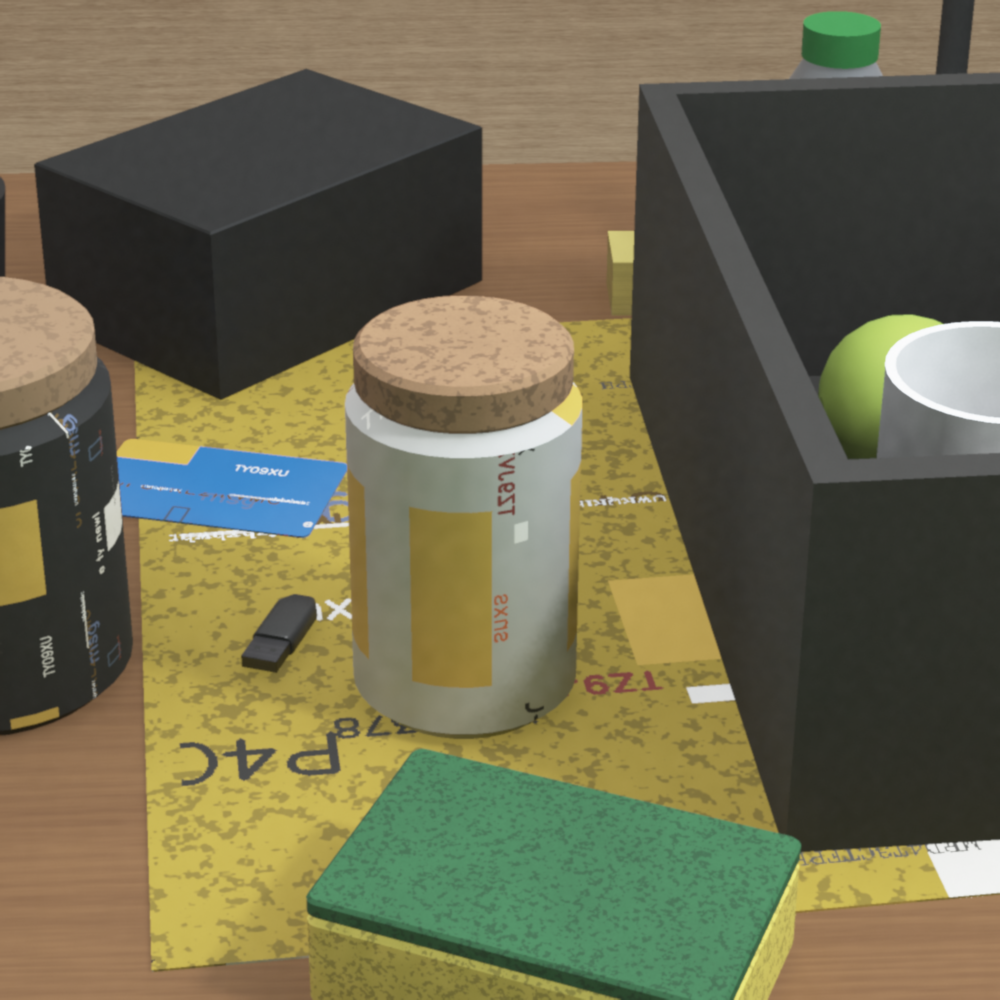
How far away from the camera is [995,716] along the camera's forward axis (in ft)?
2.189

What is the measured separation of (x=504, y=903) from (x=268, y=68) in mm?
3040

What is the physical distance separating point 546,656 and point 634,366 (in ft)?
0.759

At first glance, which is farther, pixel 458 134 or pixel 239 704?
pixel 458 134

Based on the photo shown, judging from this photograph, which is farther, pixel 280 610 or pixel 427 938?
pixel 280 610

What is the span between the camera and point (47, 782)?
713 mm

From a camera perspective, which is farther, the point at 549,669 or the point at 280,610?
the point at 280,610

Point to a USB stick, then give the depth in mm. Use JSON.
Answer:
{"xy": [280, 633], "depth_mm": 768}

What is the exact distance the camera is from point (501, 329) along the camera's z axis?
0.702m

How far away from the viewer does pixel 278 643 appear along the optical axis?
2.513 feet

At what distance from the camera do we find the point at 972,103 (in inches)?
34.95

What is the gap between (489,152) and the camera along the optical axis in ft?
10.673

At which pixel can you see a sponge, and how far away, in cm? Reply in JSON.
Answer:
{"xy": [546, 895], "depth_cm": 61.2}

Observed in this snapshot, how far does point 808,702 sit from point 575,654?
0.344 feet

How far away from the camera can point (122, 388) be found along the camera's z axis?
935mm

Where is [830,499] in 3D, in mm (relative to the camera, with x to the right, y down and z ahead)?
(86, 0, 627)

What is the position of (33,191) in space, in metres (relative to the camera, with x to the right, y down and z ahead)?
(-0.214, -0.141, 1.106)

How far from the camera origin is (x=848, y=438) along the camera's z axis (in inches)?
32.61

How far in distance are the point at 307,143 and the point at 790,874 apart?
0.445 metres
